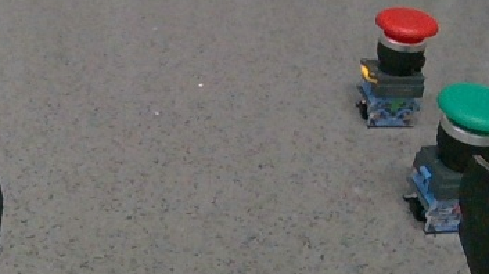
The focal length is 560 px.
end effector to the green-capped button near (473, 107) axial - 151 millimeters
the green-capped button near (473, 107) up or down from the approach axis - Down
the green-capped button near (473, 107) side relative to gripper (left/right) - Right
